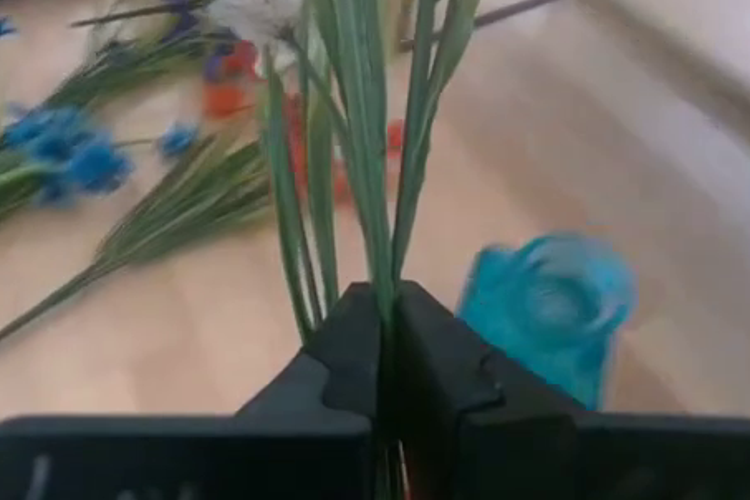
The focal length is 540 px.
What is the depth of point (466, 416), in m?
0.06
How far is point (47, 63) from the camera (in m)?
0.45
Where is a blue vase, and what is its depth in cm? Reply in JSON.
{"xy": [547, 300], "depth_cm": 22.7}
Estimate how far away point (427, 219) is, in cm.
38.0
